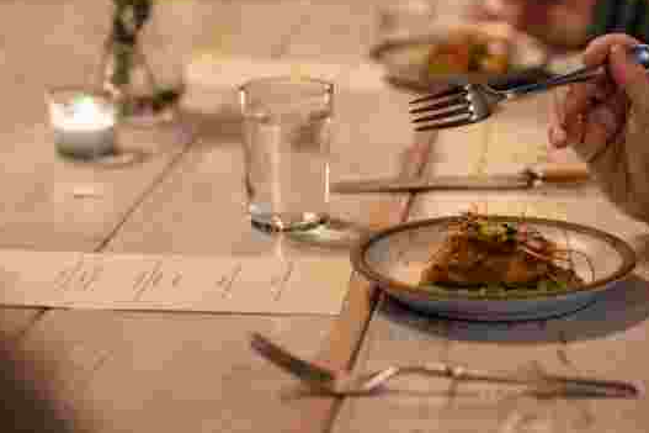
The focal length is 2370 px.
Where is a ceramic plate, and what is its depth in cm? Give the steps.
Position in the image: (424, 239)
Opposite edges: (356, 268), (631, 270)
Size in the image = sqrt((631 - 356)^2 + (270 - 268)^2) = 275 px
Physical size: about 17.2 cm
Depth = focal length * physical size / size in the image = 2370 * 17.2 / 275 = 148.2 cm
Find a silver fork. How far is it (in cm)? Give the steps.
Position in the image: (447, 371)
Opposite edges: (250, 344), (636, 390)
Size in the image = sqrt((636 - 250)^2 + (390 - 344)^2) = 389 px
Physical size: about 21.9 cm
Depth = focal length * physical size / size in the image = 2370 * 21.9 / 389 = 133.4 cm
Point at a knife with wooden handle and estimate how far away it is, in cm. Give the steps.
Position in the image: (469, 181)
Opposite edges: (331, 189), (589, 174)
Size in the image = sqrt((589 - 331)^2 + (189 - 174)^2) = 258 px
Physical size: about 18.6 cm
Depth = focal length * physical size / size in the image = 2370 * 18.6 / 258 = 170.9 cm
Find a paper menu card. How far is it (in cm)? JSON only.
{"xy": [150, 283], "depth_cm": 149.3}
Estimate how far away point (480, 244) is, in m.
1.46
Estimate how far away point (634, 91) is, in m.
1.59
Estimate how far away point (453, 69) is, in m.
2.03
